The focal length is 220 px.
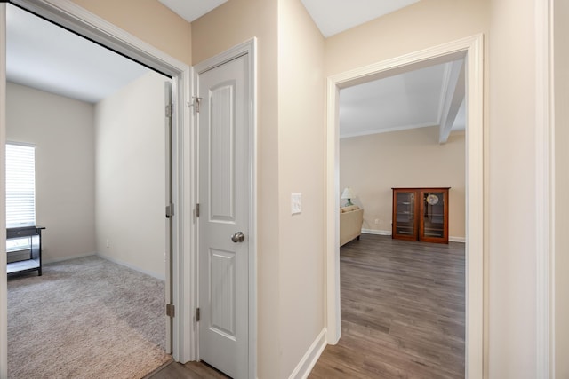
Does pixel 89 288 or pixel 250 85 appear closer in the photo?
pixel 250 85

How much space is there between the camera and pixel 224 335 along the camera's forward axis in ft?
4.83

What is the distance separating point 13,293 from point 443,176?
8060 mm

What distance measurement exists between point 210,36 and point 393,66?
4.27 ft

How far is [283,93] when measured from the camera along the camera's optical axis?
1.29m

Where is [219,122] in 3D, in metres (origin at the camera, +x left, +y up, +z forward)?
(0.44, 0.45, 1.50)

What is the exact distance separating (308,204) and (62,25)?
5.57 ft

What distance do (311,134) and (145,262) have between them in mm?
3231

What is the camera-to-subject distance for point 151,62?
146 cm

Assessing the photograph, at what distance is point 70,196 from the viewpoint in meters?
4.07

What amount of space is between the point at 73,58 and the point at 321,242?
3804mm

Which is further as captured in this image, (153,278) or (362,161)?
(362,161)

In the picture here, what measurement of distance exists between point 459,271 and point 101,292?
5021mm

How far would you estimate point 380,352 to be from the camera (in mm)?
1696

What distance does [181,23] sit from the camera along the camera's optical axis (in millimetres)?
1613

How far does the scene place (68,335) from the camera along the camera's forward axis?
74.6 inches

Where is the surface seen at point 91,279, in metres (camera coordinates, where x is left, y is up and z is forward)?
(2.75, -1.28, 3.14)

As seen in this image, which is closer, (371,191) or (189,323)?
(189,323)

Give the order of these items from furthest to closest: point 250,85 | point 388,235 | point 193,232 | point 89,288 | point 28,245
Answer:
point 388,235, point 28,245, point 89,288, point 193,232, point 250,85

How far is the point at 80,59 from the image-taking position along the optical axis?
285 cm

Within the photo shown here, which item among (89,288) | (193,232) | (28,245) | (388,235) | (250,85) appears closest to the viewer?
(250,85)

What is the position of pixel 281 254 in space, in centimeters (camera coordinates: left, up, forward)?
(2, -38, 128)

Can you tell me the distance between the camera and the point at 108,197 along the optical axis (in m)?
4.00
